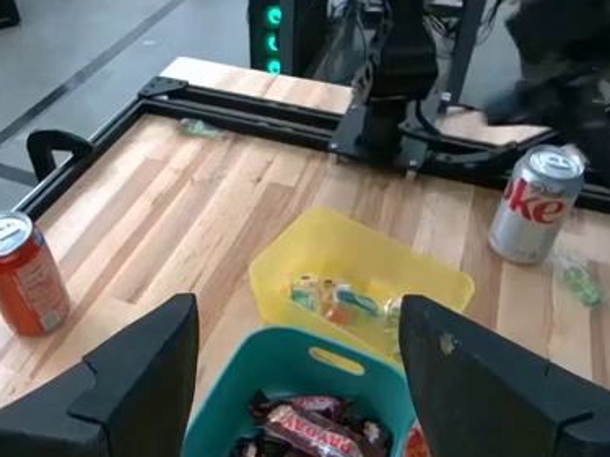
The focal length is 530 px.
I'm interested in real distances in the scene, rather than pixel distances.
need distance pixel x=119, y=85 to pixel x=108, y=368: ~2.75 m
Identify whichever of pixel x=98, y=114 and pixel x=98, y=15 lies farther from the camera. pixel x=98, y=15
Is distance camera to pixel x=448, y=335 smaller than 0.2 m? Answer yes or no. yes
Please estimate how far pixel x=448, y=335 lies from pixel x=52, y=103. ~2.73 m
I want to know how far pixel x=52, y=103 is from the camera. ~2.43 m
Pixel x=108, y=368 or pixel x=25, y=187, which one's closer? pixel x=108, y=368
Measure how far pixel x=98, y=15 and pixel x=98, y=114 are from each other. ~1.18 m
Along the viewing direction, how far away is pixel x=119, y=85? ~2.56 m
